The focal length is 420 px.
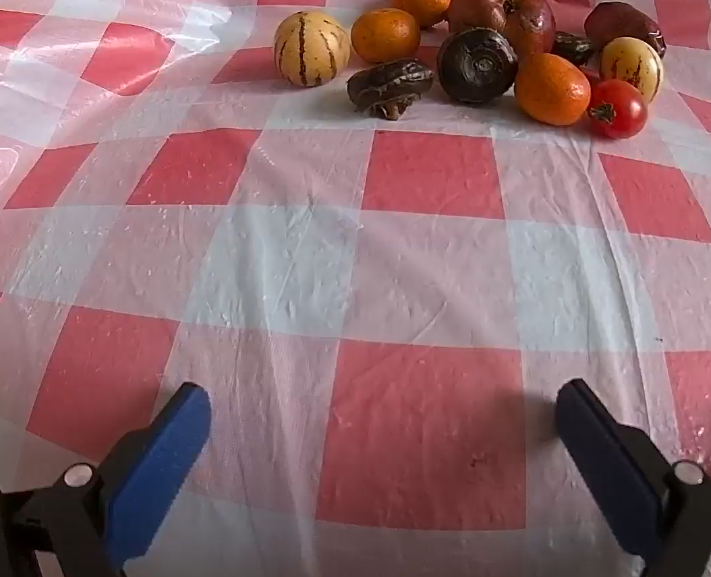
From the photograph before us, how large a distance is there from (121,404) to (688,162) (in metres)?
0.296

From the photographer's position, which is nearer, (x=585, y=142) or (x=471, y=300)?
(x=471, y=300)

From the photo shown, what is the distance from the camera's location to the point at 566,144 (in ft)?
0.589

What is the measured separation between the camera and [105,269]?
15.1 cm

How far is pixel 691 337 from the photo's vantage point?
11.6 centimetres

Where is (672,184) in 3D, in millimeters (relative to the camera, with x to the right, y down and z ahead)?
(162, -52, 162)

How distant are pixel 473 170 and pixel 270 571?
16.8 centimetres

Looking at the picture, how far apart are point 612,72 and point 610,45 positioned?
0.063 ft

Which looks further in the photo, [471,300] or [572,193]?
[572,193]

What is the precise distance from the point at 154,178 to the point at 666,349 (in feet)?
0.760

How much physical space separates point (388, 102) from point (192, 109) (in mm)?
120

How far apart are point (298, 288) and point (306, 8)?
26.1 centimetres

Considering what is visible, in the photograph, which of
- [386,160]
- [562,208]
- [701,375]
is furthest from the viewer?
[386,160]

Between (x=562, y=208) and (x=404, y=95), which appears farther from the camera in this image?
(x=404, y=95)

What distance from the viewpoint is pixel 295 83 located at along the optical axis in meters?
0.215

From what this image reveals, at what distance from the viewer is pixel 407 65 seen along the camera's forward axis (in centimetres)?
17.0

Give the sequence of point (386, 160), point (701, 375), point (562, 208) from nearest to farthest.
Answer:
point (701, 375), point (562, 208), point (386, 160)

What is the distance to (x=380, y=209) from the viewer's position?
0.159 meters

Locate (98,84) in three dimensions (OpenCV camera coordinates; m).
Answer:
(-0.184, -0.140, 0.226)

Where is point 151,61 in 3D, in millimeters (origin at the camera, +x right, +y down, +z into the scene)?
(-154, -165, 246)

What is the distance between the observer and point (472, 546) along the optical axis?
0.298ft

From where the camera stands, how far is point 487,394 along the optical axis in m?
0.115

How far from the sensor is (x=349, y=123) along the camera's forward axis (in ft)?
0.638
